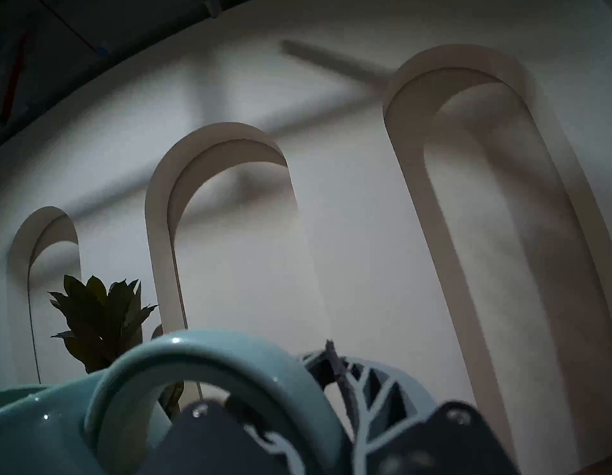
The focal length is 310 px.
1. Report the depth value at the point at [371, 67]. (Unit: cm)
151cm
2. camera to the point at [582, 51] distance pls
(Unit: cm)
127cm
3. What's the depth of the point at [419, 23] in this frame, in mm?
1510mm
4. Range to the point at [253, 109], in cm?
162cm
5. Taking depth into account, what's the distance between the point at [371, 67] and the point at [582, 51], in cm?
113cm
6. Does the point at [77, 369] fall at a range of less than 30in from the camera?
no
